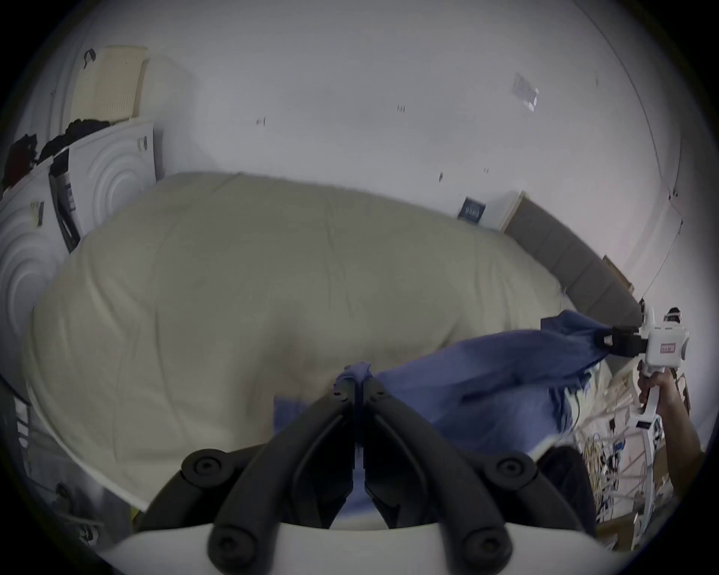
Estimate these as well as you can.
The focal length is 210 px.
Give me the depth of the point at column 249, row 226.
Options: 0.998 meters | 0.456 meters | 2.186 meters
0.456 meters
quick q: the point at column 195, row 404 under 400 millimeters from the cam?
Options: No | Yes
Yes
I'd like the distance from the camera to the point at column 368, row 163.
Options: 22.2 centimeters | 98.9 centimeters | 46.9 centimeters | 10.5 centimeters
98.9 centimeters
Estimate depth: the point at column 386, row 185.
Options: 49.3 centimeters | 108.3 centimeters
108.3 centimeters
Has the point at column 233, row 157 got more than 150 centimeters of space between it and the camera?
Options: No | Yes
No
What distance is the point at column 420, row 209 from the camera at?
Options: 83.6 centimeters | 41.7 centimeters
83.6 centimeters
